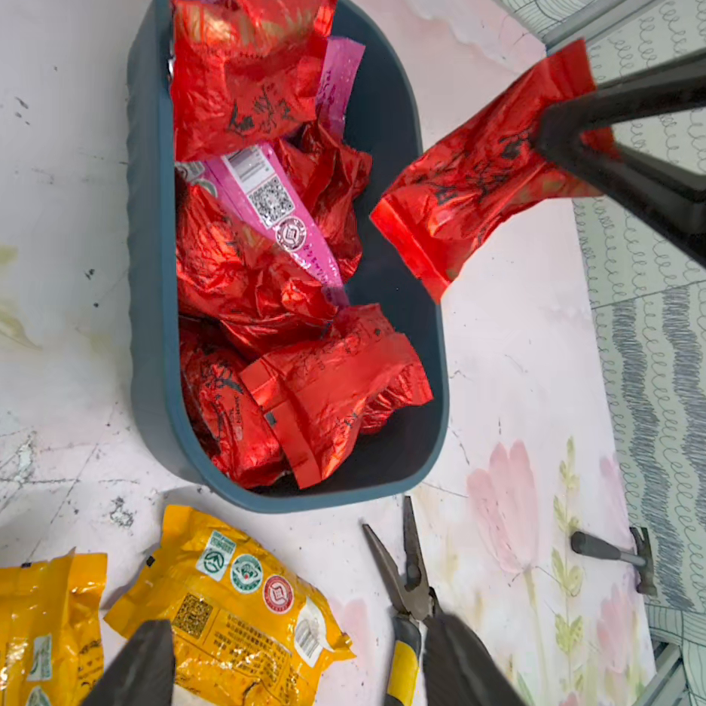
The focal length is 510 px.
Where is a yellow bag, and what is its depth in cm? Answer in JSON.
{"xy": [261, 640], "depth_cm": 21.1}
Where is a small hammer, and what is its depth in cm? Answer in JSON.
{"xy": [588, 545], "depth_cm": 47.4}
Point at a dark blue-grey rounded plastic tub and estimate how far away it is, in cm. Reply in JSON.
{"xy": [386, 463], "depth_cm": 26.3}
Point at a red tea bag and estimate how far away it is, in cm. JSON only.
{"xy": [251, 43], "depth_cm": 19.6}
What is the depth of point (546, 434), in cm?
47.6
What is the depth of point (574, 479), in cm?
49.8
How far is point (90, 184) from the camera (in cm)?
23.5
